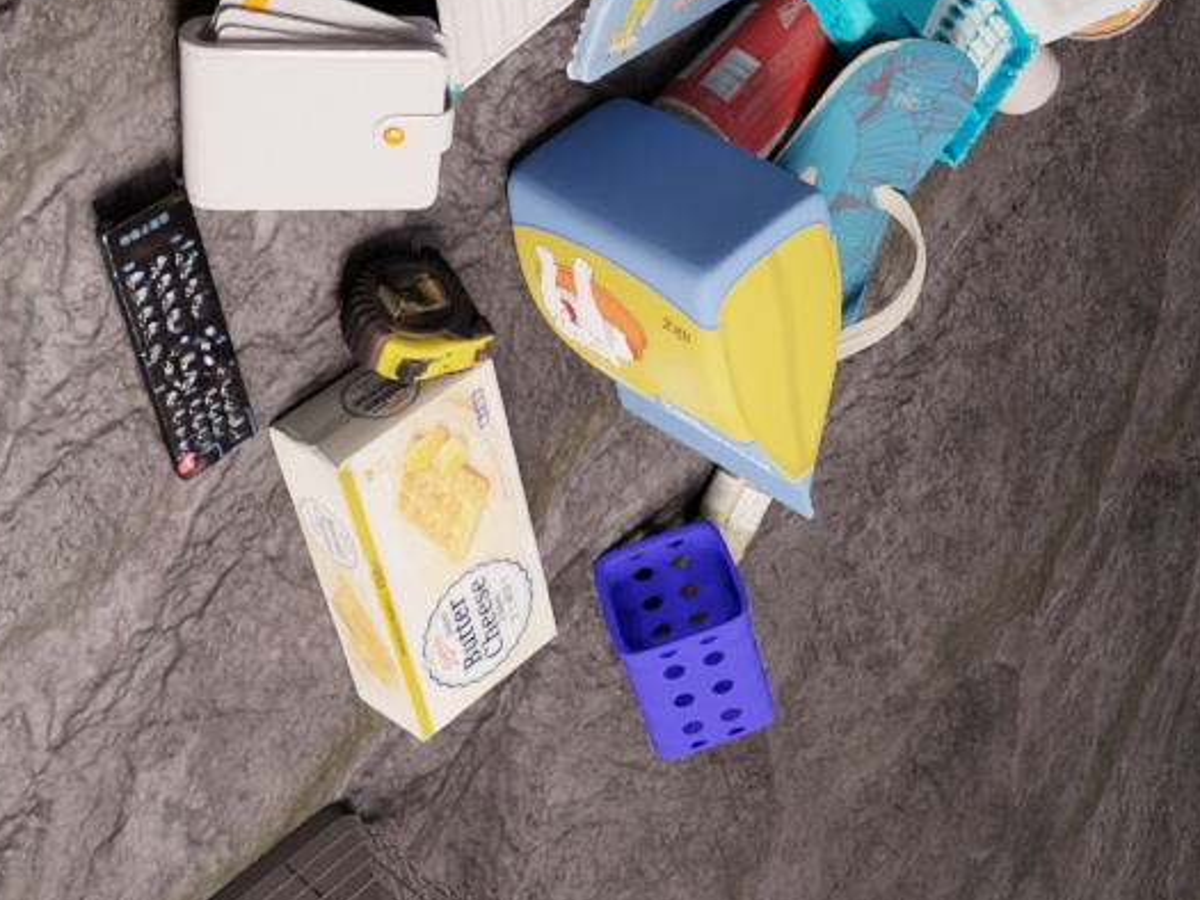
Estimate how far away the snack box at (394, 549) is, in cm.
111.3
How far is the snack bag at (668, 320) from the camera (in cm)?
112.9
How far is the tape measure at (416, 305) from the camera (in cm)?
103.6
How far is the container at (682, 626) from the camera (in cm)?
129.2
